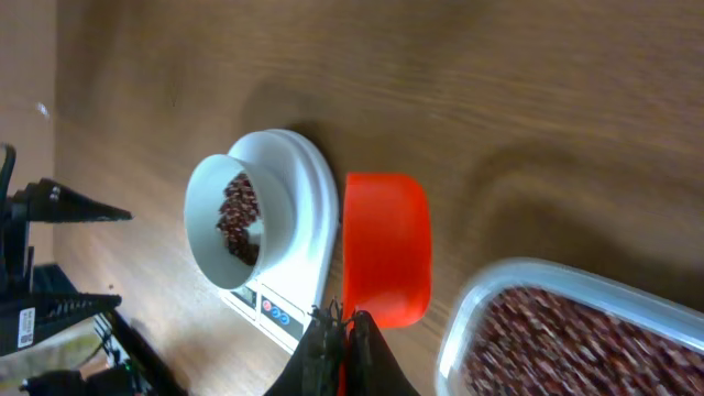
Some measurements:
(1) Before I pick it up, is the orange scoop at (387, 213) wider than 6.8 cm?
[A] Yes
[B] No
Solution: B
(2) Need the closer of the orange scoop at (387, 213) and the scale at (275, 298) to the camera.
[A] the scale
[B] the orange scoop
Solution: B
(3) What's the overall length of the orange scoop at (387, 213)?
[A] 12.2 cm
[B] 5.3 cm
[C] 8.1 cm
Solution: B
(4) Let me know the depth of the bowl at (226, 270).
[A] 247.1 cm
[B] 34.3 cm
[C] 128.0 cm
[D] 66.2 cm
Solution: B
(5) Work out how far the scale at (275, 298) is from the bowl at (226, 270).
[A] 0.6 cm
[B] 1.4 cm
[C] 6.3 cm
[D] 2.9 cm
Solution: C
